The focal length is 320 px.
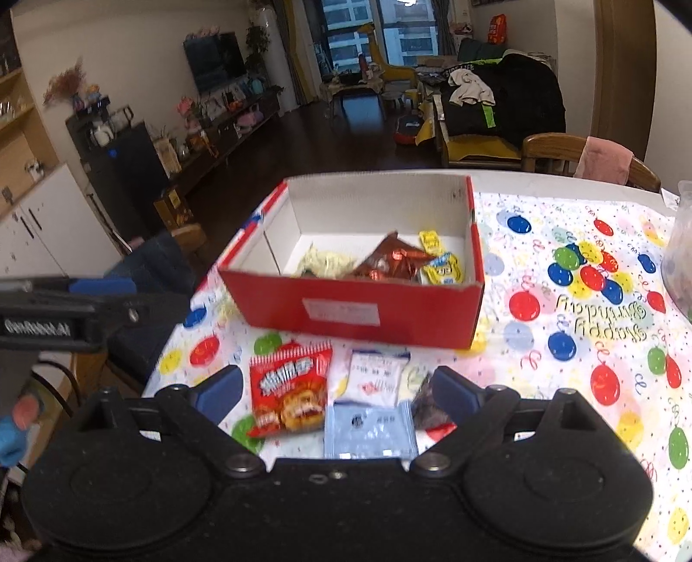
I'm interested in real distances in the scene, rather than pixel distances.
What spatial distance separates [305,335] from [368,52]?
485.1cm

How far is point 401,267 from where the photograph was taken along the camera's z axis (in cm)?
35.8

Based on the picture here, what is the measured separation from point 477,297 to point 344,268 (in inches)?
7.94

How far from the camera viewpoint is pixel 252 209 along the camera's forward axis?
219.8cm

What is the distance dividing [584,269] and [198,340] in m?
0.575

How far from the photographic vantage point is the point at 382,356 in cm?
35.3

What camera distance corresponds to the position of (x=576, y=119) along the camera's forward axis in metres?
1.490

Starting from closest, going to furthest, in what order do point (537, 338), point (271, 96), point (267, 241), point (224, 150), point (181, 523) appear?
point (181, 523) < point (537, 338) < point (267, 241) < point (224, 150) < point (271, 96)

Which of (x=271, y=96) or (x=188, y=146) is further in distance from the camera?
(x=271, y=96)

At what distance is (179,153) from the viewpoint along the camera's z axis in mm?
2460

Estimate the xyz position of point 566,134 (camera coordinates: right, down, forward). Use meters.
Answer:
(0.636, -0.447, 0.652)

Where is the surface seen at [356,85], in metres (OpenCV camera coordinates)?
(0.171, -2.156, 2.829)

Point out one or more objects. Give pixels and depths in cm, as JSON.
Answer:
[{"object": "red cardboard box", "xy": [346, 309], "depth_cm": 33.2}, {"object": "white packet", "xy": [376, 376], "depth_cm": 32.4}, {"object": "light blue packet", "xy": [370, 430], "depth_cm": 27.2}, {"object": "brown-red foil bag", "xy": [394, 262], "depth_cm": 35.6}, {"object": "red snack bag", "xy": [290, 389], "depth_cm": 31.4}]

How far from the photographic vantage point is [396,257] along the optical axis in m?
0.357

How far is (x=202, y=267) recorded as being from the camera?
706mm

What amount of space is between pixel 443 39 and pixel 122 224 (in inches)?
181.66

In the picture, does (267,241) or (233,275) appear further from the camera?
(267,241)

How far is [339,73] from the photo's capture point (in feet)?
9.798
